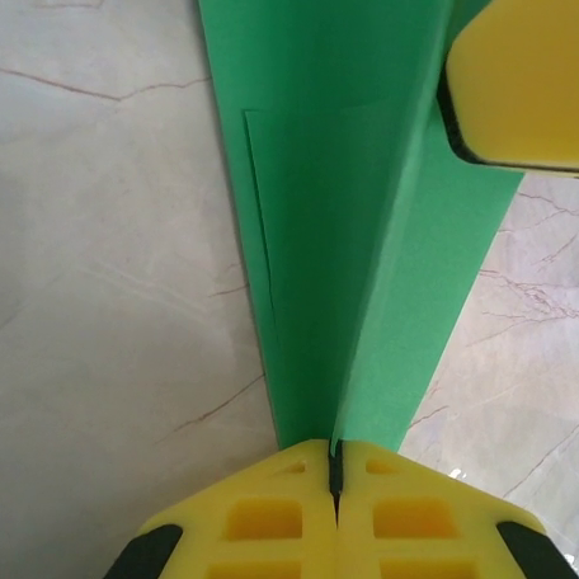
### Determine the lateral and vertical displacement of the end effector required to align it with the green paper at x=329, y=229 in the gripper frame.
left: 0.1 inches, then up: 1.6 inches

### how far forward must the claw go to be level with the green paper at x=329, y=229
0.6 inches

